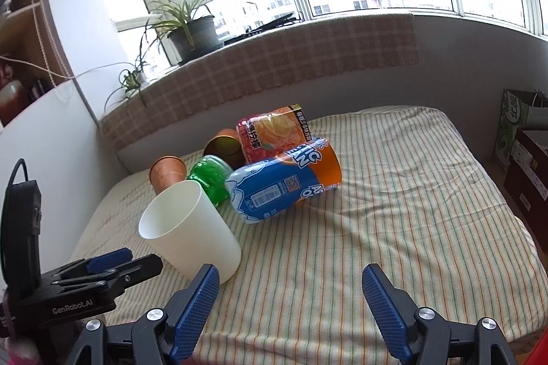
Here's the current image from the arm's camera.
Q: teleop here, will the blue-and-orange bottle located at <284, 184> fit between the pads at 8.1 centimetres open?
[1] No
[2] Yes
A: 2
Q: The blue-and-orange bottle located at <284, 184>: how long?
[1] 12.4 centimetres
[2] 17.6 centimetres
A: 1
Q: Where along the depth axis is the blue-and-orange bottle located at <284, 184>, counting from the camera?
[1] 6.0 centimetres
[2] 24.6 centimetres
[3] 49.7 centimetres
[4] 12.2 centimetres
A: 2
